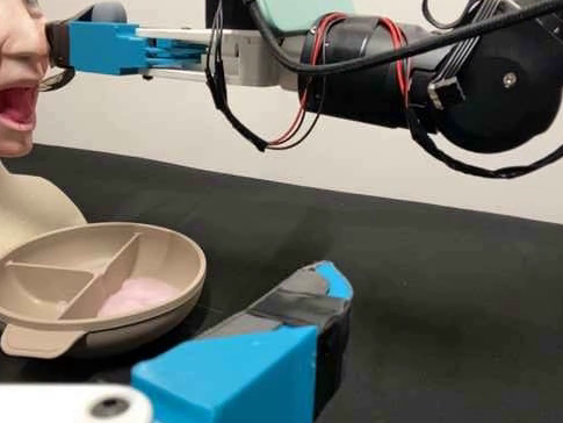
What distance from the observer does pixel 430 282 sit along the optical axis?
1.879ft

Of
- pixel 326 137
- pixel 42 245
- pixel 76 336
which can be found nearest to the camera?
pixel 76 336

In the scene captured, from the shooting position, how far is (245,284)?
0.55 metres

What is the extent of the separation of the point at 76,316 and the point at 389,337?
0.28 m

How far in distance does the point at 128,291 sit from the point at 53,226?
0.490ft

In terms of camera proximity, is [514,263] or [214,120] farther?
[214,120]

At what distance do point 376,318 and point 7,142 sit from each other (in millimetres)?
389

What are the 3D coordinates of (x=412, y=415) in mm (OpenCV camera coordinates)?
(99, 155, 389)

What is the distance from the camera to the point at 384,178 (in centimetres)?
85.7

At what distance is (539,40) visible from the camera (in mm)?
285

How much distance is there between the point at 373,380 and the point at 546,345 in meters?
0.17

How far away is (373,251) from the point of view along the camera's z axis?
639 mm

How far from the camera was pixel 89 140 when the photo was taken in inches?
41.41

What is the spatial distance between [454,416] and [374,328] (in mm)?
117

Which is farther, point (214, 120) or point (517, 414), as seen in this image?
point (214, 120)

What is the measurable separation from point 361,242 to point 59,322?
0.39 metres

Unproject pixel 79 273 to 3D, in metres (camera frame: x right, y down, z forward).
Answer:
(-0.197, 0.061, 0.488)

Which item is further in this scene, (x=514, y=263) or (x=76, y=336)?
(x=514, y=263)

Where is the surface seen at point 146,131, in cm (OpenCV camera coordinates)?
(-26.6, -15.7, 99.6)

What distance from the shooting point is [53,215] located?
611 millimetres

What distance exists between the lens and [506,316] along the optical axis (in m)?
0.52

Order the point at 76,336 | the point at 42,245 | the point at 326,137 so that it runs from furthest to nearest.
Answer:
1. the point at 326,137
2. the point at 42,245
3. the point at 76,336

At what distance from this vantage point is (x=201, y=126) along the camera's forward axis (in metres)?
0.95
